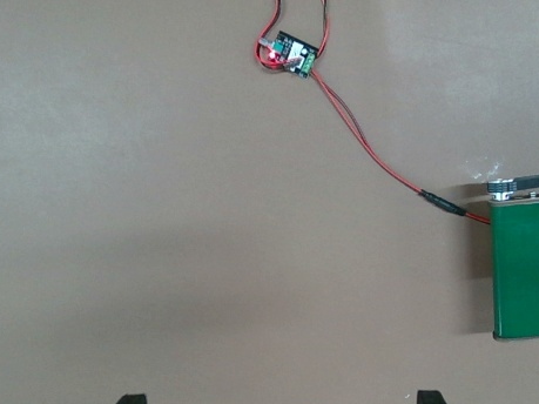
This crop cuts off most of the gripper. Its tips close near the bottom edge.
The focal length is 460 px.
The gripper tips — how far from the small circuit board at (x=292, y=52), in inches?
Estimated at 17.0in.
